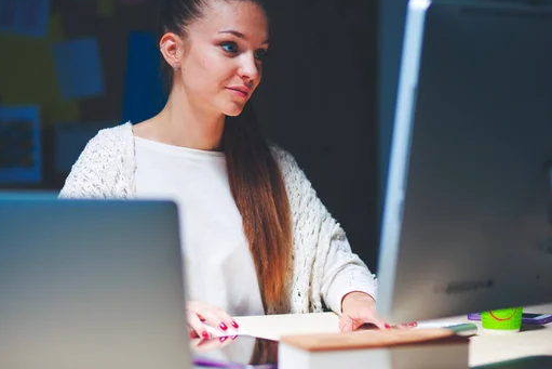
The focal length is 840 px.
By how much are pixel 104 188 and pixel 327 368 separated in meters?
0.94

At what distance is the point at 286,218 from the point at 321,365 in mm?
955

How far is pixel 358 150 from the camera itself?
3.16m

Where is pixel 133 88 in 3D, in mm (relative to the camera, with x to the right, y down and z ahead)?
(-389, -263, 2296)

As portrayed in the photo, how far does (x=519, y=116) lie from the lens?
3.27ft

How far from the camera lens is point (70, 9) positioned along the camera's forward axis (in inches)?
113

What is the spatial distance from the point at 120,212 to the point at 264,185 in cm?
113

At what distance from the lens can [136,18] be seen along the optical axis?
291cm

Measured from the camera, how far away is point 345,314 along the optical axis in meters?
1.53

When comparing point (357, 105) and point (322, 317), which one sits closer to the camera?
point (322, 317)

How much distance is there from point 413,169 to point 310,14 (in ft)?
7.30

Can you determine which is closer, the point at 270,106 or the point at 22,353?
the point at 22,353

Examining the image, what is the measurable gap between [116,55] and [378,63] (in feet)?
3.21

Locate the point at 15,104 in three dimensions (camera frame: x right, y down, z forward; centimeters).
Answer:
(-88, -27, 285)

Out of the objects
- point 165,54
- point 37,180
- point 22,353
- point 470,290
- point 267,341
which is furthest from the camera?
point 37,180

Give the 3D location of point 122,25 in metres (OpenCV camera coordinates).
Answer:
(-0.53, -0.55, 2.90)

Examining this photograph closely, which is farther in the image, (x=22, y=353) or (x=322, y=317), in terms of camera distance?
(x=322, y=317)

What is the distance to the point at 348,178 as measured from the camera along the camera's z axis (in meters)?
3.15

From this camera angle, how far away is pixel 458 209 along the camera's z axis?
970mm

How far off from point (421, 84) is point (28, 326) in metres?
0.48

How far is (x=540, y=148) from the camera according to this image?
1.02 m

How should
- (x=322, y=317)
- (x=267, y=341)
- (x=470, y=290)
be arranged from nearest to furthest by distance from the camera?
(x=470, y=290) < (x=267, y=341) < (x=322, y=317)

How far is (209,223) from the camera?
1.86m
